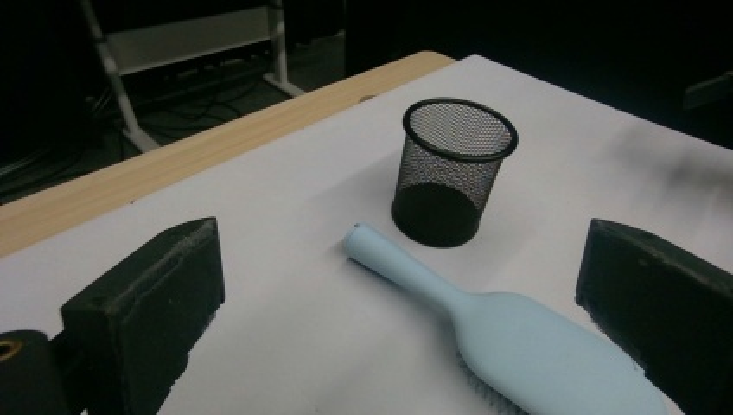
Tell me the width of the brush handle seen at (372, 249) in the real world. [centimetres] 2.3 centimetres
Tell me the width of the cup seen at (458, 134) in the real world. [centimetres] 7.5 centimetres
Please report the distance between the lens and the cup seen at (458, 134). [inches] About 13.3 inches from the camera.
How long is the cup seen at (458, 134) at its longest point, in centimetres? It's about 12.8 centimetres long.
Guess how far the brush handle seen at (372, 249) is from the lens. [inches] Estimated at 11.3 inches.
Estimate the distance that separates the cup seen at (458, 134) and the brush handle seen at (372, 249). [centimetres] roughly 13.6 centimetres
